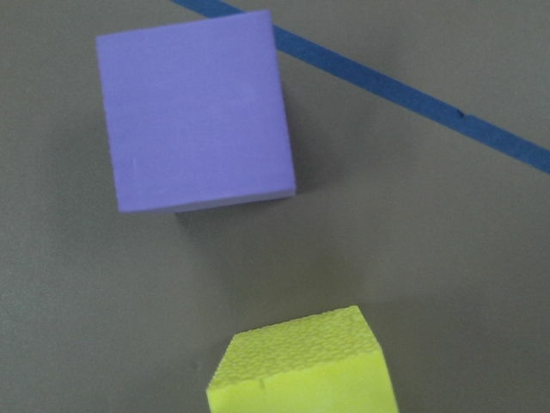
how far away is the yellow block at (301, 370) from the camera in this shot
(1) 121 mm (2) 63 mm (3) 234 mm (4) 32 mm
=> (1)
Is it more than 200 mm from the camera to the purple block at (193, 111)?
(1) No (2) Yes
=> (1)
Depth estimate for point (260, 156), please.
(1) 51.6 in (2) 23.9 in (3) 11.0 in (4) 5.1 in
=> (4)
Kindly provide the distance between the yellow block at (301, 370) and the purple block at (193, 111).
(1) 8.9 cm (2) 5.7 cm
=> (1)
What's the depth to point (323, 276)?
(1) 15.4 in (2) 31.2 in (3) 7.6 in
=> (3)
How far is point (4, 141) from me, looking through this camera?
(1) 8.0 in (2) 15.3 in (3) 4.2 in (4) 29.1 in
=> (1)
